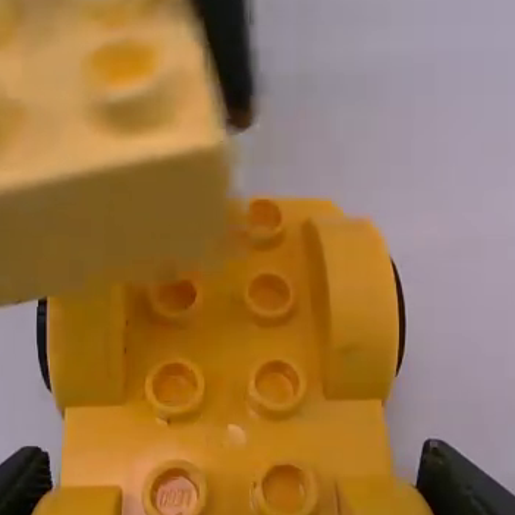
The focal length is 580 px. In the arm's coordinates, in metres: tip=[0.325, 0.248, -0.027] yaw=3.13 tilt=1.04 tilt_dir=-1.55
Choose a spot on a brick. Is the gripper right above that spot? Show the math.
Brick: at (52, 128)
Spot straight below the gripper: (231, 477)
Error right in the image ~ -0.012 m
Error up in the image ~ 0.018 m
Image right, in the arm's axes = (cos(yaw), sin(yaw)) = (cos(3.13), sin(3.13)) = (-1.000, 0.012)
Image up, in the arm's axes = (-sin(yaw), cos(yaw)) = (-0.012, -1.000)
Move = error right * image right + error up * image up = -0.012 * (-1.000, 0.012) + 0.018 * (-0.012, -1.000) = (0.012, -0.018) m
New position = tip + move = (0.325, 0.248) + (0.012, -0.018) = (0.337, 0.230) m
Distance to move = sqrt(0.012**2 + (-0.018)**2) = 0.022 m
Lined up (within 0.02 m)? 0.022 >= 0.02, so no
